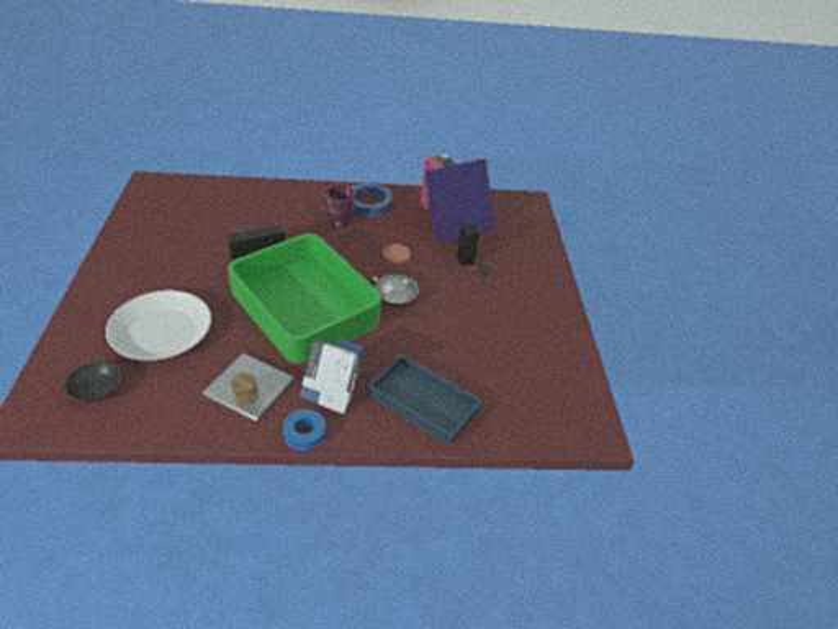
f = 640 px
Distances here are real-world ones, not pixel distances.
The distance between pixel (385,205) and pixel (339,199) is 106 mm.
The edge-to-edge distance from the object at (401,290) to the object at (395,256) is 64 mm.
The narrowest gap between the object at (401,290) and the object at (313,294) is 19 mm.
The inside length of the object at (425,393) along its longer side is 160 mm.
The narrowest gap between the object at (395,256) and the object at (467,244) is 100 mm.
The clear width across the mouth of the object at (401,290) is 80 mm.
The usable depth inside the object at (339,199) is 73 mm.
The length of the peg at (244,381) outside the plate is 36 mm.
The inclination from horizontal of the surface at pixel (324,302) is 0 degrees.
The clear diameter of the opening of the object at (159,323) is 170 mm.
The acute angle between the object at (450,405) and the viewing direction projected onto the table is 59 degrees.
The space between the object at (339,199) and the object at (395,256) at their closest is 112 mm.
